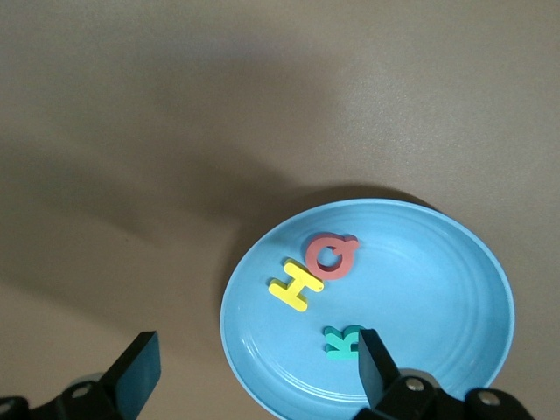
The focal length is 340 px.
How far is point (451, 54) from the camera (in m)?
0.196
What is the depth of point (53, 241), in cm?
25.2
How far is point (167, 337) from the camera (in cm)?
27.3
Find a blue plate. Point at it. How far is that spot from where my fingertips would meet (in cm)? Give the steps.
Where the fingertips would meet: at (259, 334), depth ≈ 16.4 cm
Blue plate: at (455, 262), depth ≈ 22.8 cm
Ahead = object depth − fingertip depth = 22.8 − 16.4 = 6.4 cm
Right of the fingertips ≈ 12.8 cm
Down from the fingertips ≈ -2.5 cm
Distance = √(ahead² + right² + down²) = √(6.4² + 12.8² + (-2.5)²) = 14.5 cm
